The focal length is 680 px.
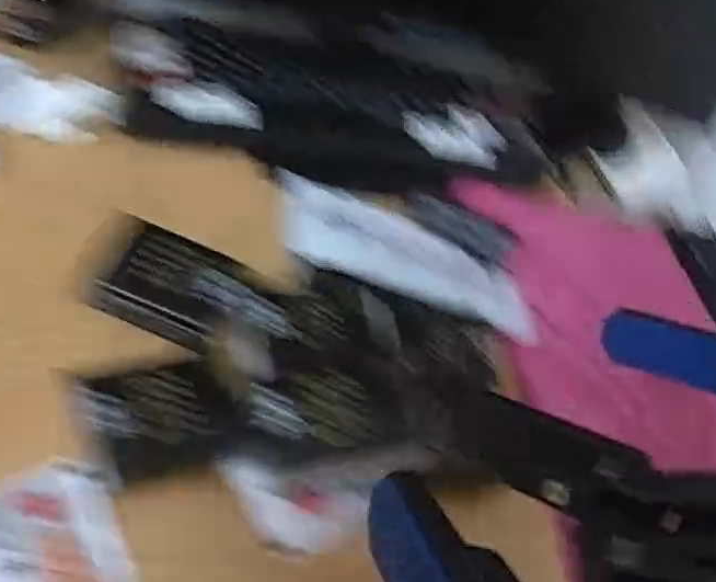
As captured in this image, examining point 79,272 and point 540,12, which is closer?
point 79,272

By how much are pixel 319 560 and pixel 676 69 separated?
0.36 m

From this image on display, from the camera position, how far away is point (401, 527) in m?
0.10

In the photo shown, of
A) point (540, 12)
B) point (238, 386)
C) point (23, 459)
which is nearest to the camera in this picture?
point (23, 459)

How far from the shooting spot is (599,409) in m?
0.35

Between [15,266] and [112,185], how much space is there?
0.229 ft

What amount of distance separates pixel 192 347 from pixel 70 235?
8.3 centimetres

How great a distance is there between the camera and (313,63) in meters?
0.40

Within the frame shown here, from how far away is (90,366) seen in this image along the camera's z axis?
24.1cm

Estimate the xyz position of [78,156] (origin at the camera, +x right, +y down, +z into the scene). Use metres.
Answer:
(-0.136, -0.068, 0.309)

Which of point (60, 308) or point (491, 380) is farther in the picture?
point (491, 380)

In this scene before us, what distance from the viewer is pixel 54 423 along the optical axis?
220 mm

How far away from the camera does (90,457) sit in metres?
0.22

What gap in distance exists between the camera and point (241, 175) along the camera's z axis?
0.35 metres

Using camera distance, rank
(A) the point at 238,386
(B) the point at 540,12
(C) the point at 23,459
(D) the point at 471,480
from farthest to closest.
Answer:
1. (B) the point at 540,12
2. (D) the point at 471,480
3. (A) the point at 238,386
4. (C) the point at 23,459

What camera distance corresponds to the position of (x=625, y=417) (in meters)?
0.36

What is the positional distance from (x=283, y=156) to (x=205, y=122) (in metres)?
0.05

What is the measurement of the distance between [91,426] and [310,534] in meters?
0.09

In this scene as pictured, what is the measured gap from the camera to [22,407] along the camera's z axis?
21.8 centimetres

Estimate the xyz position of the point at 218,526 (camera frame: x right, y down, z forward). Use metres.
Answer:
(-0.045, 0.082, 0.220)

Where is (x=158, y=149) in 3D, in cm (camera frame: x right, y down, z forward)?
(-10.2, -7.4, 33.4)

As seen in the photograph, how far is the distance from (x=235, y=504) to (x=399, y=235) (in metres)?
0.15

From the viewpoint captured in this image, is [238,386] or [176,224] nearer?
[238,386]
